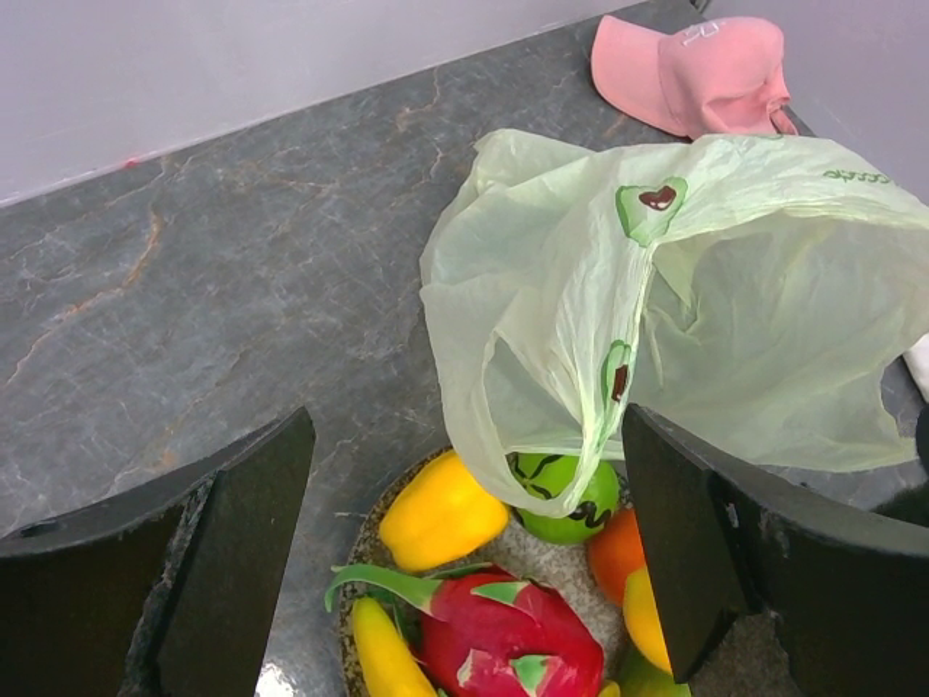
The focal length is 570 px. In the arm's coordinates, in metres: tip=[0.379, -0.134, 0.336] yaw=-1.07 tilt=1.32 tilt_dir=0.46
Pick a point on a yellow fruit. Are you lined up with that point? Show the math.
Yellow fruit: pixel (436, 508)
Going straight down, the gripper lands at: (403, 541)
Gap right in the image ≈ 0.020 m
Gap up in the image ≈ 0.021 m
Image right, in the arm's axes = (cos(yaw), sin(yaw)) = (cos(-1.07), sin(-1.07)) = (0.480, -0.877)
Image up, in the arm's axes = (-sin(yaw), cos(yaw)) = (0.877, 0.480)
Move = gap right × image right + gap up × image up = 0.020 × (0.480, -0.877) + 0.021 × (0.877, 0.480) = (0.028, -0.007) m
Goal = tip + move = (0.379, -0.134) + (0.028, -0.007) = (0.407, -0.141) m
Distance to move = √(0.028² + (-0.007)²) = 0.029 m
Lined up (within 0.02 m)? 0.029 ≥ 0.02, so no
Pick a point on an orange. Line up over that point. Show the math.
Orange: pixel (616, 552)
Going straight down, the gripper lands at: (403, 541)
Gap right in the image ≈ 0.155 m
Gap up in the image ≈ -0.004 m
Image right, in the arm's axes = (cos(yaw), sin(yaw)) = (cos(-1.07), sin(-1.07)) = (0.480, -0.877)
Image up, in the arm's axes = (-sin(yaw), cos(yaw)) = (0.877, 0.480)
Move = gap right × image right + gap up × image up = 0.155 × (0.480, -0.877) + (-0.004) × (0.877, 0.480) = (0.071, -0.138) m
Goal = tip + move = (0.379, -0.134) + (0.071, -0.138) = (0.450, -0.272) m
Distance to move = √(0.071² + (-0.138)²) = 0.155 m
Lined up before the move (within 0.02 m)? 0.155 ≥ 0.02, so no
